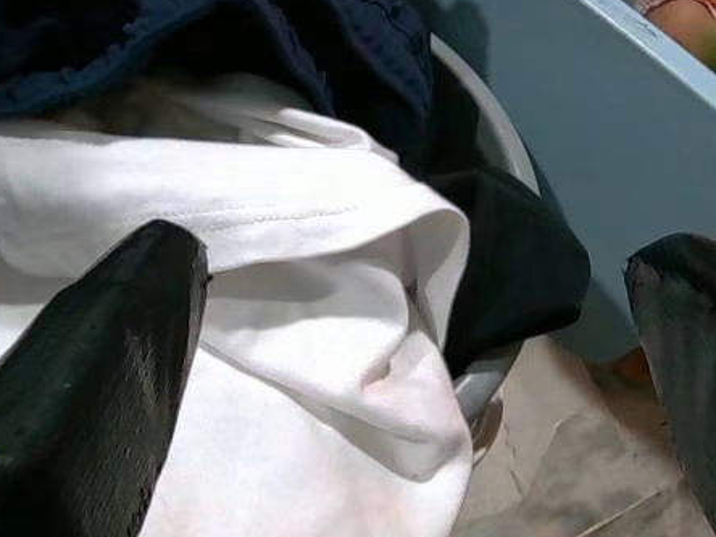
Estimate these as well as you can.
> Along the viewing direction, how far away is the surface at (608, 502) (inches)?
35.7 inches.
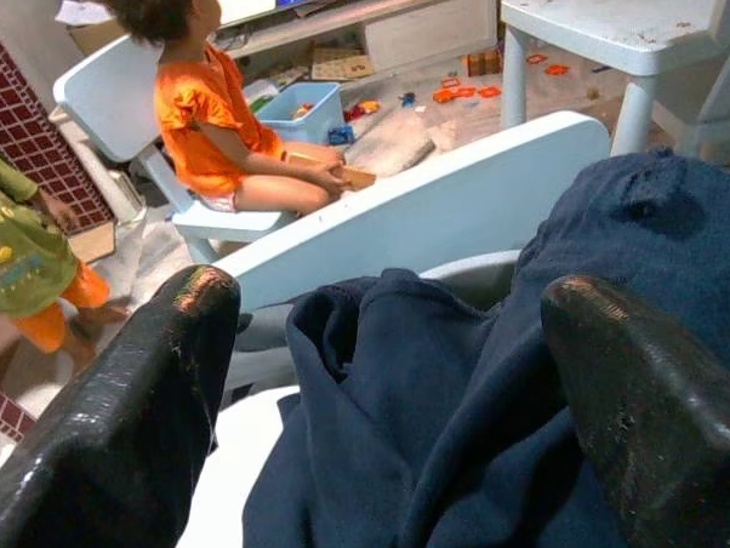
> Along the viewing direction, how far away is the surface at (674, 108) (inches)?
41.1 inches.
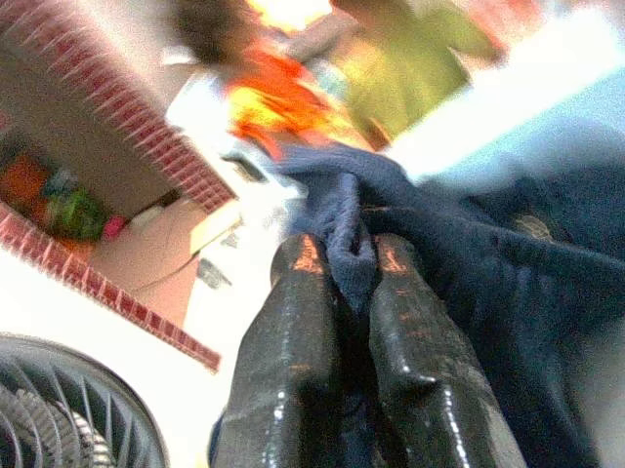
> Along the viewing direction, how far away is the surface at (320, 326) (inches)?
2.4 inches.
